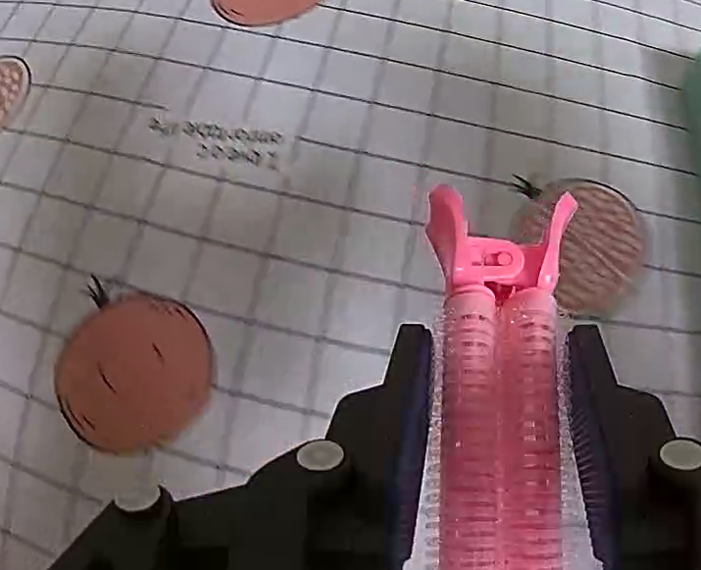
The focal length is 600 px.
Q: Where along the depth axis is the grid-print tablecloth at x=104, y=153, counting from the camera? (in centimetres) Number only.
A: 26.8
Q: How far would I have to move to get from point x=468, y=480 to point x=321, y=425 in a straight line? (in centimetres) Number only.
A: 13.2
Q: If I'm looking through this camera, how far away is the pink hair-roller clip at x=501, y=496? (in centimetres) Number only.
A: 9.8
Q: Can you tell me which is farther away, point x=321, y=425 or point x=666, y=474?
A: point x=321, y=425
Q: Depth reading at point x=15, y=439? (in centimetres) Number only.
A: 22.0
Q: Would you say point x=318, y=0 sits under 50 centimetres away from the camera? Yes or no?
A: yes
